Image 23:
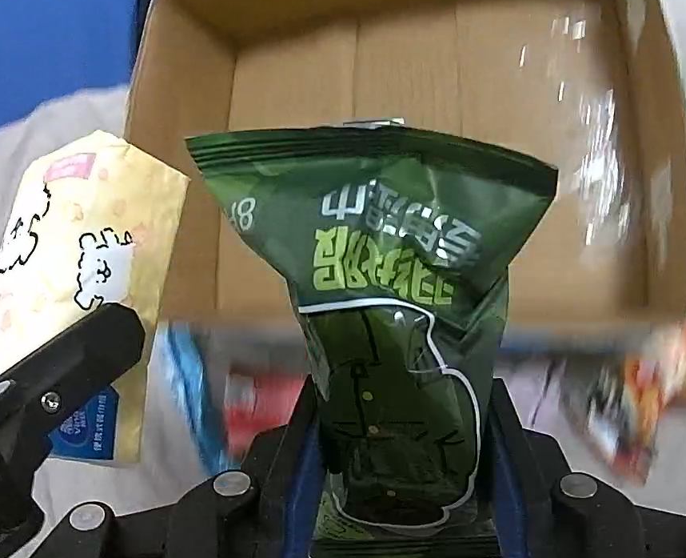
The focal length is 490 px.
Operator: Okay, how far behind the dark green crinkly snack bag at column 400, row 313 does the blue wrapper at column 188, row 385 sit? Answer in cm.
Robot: 29.7
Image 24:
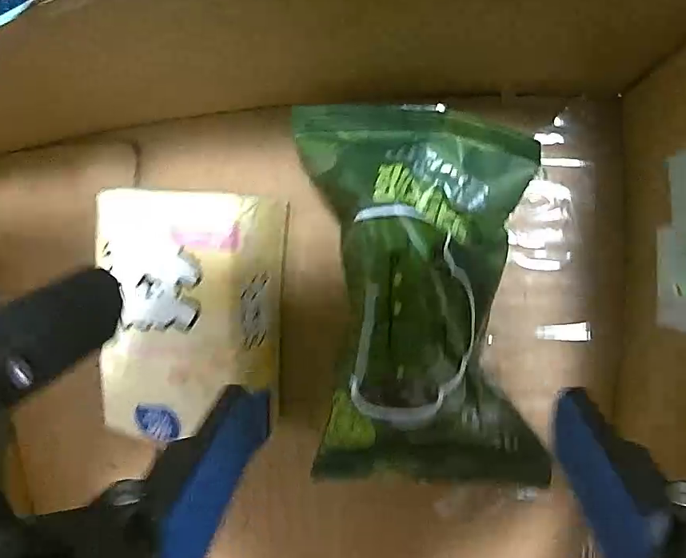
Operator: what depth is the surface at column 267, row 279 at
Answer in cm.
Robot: 16.9
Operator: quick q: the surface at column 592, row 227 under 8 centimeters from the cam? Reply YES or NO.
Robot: NO
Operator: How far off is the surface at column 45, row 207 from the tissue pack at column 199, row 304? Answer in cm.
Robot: 12.2
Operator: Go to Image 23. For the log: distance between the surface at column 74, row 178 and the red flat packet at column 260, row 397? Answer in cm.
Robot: 25.0
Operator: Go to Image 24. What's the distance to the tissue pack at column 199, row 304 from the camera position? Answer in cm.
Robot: 15.0
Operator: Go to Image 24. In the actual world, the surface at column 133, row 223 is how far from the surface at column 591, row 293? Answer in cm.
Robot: 15.8
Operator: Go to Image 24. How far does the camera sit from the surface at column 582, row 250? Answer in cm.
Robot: 15.8
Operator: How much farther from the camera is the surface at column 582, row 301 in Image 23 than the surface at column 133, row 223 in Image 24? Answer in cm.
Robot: 12.1
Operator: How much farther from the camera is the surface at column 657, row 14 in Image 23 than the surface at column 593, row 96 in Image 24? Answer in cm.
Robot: 2.4
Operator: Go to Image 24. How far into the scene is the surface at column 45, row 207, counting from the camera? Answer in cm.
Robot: 20.6
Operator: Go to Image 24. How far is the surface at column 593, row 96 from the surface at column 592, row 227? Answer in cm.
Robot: 4.8
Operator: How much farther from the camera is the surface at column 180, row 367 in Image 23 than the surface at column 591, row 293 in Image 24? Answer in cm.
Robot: 23.3
